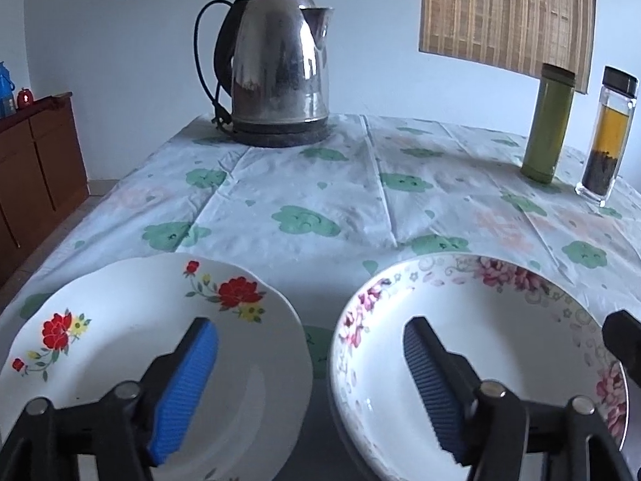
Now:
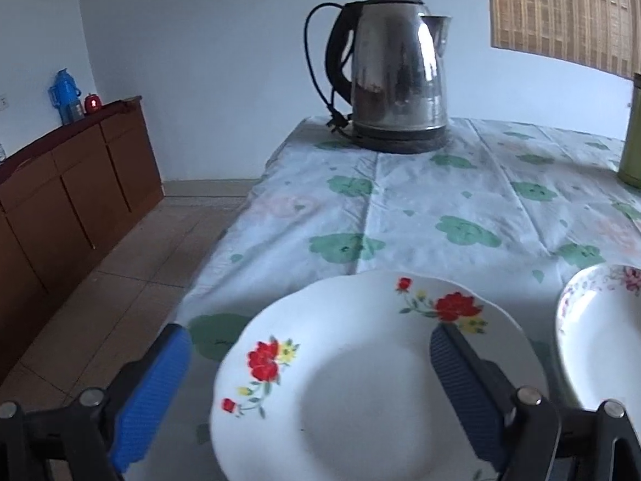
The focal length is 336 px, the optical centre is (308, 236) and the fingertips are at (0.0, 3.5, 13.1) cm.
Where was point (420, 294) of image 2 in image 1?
[205, 277]
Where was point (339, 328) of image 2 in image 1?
[129, 307]
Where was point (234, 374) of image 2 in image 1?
[28, 339]
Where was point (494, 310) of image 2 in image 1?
[275, 297]
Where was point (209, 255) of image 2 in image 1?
[61, 242]
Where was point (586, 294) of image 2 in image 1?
[418, 287]
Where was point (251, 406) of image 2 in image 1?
[36, 368]
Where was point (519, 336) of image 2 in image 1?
[295, 327]
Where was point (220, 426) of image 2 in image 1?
[5, 381]
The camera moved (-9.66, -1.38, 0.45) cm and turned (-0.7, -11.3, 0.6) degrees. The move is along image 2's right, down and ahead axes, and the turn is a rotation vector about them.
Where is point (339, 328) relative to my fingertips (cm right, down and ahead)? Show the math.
Match in image 1: (129, 307)
Lens distortion: too large to triangulate
Depth by eye: about 20.9 cm
Right of the camera: about 2.0 cm
Down from the camera: about 5.9 cm
Offset = (right, down, depth) - fingertips = (2.0, 5.9, 20.9) - (0.0, 3.5, 13.1) = (2.0, 2.4, 7.8) cm
Between the fingers? no
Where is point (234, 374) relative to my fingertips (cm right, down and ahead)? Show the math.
Match in image 1: (28, 339)
Lens distortion: too large to triangulate
Depth by eye: about 17.0 cm
Right of the camera: about -4.0 cm
Down from the camera: about 7.6 cm
Offset = (right, down, depth) - fingertips = (-4.0, 7.6, 17.0) - (0.0, 3.5, 13.1) = (-4.0, 4.1, 3.9) cm
Between the fingers? no
